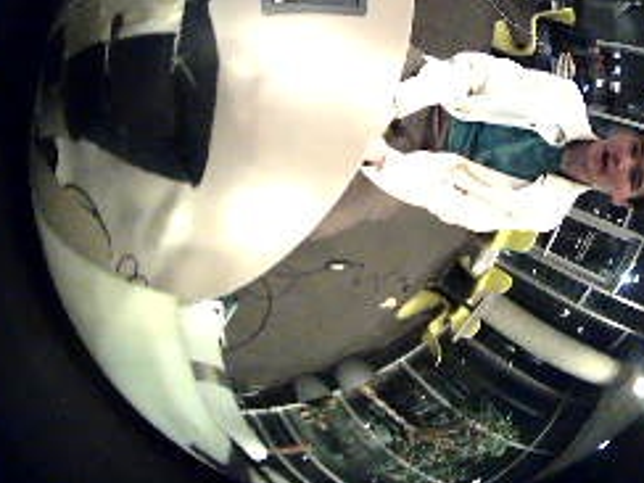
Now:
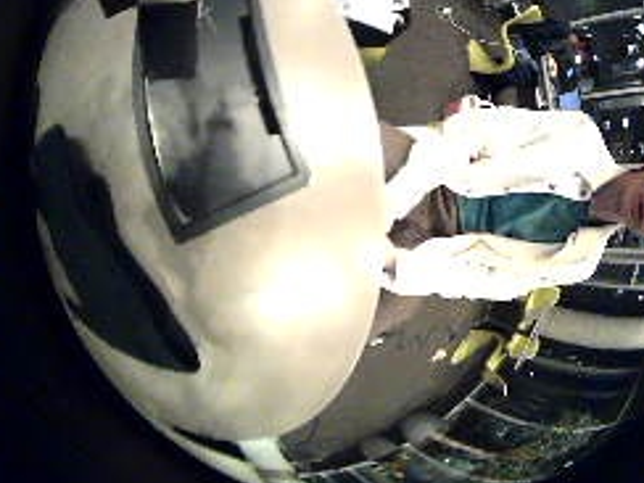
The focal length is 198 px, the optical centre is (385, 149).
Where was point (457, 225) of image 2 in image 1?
[445, 145]
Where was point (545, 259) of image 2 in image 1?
[514, 192]
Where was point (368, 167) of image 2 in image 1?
[401, 28]
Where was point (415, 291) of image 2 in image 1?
[394, 193]
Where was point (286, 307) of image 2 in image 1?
[316, 96]
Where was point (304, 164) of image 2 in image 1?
[365, 4]
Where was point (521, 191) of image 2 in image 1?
[506, 123]
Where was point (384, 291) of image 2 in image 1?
[369, 181]
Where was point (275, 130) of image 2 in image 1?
out of view
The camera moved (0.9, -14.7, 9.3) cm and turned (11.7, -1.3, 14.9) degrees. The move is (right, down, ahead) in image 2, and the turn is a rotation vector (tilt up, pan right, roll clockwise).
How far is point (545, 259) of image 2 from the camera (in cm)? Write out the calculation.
Same point in image 1: (514, 192)
Lens distortion: too large to triangulate
Depth by eye ≈ 33.9 cm
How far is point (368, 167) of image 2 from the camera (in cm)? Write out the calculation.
Same point in image 1: (401, 28)
Lens distortion: too large to triangulate
Depth by eye ≈ 21.3 cm
